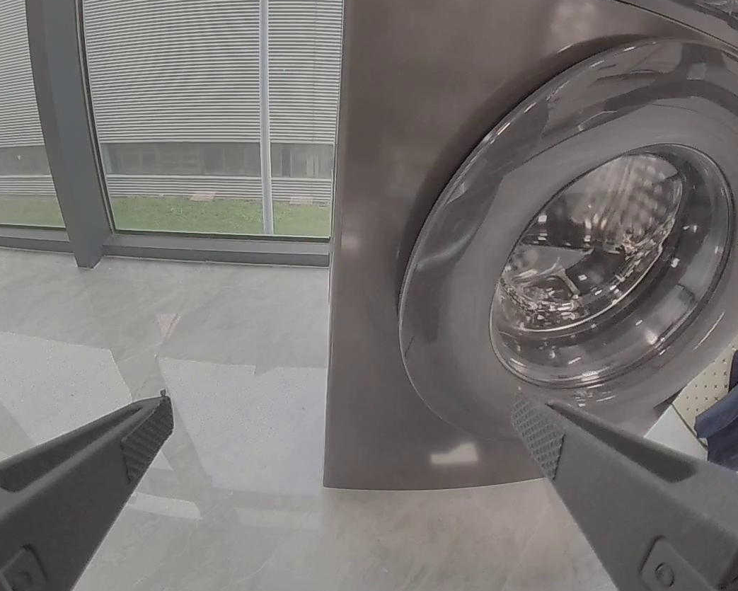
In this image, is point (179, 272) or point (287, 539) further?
point (179, 272)

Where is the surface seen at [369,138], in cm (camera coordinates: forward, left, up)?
(25.4, -0.1, 11.5)

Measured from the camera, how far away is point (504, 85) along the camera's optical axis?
23.2cm

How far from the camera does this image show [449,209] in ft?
0.841

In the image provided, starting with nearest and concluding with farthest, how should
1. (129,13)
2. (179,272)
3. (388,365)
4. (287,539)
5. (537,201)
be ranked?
(537,201) → (388,365) → (287,539) → (129,13) → (179,272)

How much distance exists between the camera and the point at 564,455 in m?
0.084

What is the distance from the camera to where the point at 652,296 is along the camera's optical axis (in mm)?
441

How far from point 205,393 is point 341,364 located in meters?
0.479

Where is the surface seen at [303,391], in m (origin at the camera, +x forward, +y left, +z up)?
(0.781, 0.135, -0.205)

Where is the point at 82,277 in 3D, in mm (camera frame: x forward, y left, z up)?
(960, 890, 18)

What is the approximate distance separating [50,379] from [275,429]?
53.6cm

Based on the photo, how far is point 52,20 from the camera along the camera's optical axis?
0.566m

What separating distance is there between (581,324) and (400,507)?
16.24 inches

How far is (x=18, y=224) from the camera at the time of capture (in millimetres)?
1024

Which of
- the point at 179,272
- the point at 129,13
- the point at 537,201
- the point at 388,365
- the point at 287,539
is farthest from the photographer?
the point at 179,272

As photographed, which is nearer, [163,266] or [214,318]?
[214,318]

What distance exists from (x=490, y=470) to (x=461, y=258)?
0.465 meters

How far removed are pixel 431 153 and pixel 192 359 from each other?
2.466 feet

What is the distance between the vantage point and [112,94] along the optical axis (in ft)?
2.663

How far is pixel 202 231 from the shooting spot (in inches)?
44.30

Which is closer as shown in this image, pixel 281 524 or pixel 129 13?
pixel 281 524

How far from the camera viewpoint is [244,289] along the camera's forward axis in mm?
1027

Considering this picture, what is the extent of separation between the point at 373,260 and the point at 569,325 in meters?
0.337
